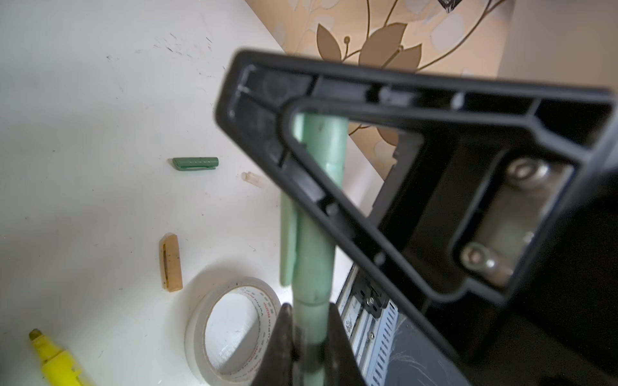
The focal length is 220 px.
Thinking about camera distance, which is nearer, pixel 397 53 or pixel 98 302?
pixel 98 302

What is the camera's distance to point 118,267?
0.216 m

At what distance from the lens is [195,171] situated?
305mm

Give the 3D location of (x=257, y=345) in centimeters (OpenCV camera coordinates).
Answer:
(-6.1, 17.0, 25.7)

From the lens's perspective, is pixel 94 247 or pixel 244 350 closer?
pixel 94 247

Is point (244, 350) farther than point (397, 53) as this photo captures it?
No

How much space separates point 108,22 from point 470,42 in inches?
26.20

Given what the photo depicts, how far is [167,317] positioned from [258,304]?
95 millimetres

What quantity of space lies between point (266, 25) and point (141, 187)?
2.078 ft

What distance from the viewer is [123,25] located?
1.095 feet

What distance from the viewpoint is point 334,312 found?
0.085 metres

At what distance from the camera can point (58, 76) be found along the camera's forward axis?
0.835ft

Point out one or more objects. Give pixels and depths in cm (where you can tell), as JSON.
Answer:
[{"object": "grey-green pen", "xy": [309, 337], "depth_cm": 7.3}, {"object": "tape roll", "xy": [195, 337], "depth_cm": 19.5}, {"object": "matching cap", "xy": [314, 267]}]

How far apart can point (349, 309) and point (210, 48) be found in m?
0.527

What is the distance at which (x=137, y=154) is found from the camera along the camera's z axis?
0.882 feet

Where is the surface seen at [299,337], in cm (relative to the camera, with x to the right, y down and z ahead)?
(-0.3, 4.6, 7.4)

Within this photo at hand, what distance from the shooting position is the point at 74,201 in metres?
0.216

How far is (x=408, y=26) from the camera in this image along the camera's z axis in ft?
1.650
